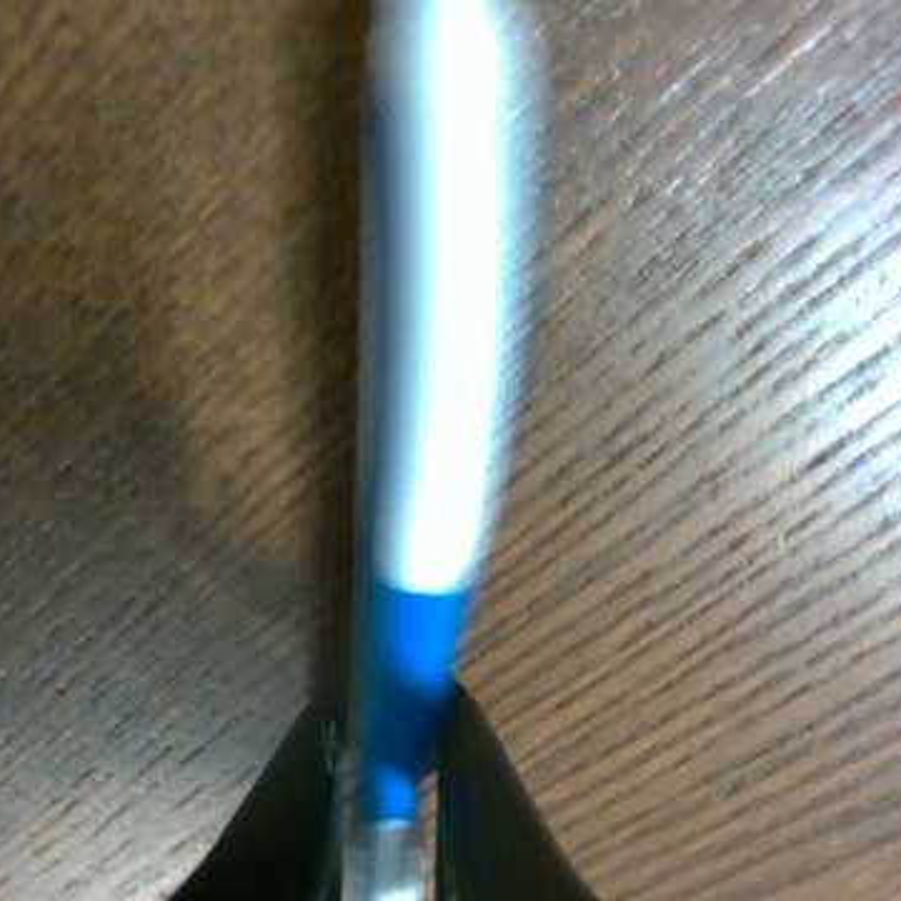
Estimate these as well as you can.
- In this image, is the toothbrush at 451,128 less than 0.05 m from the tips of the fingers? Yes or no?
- No.
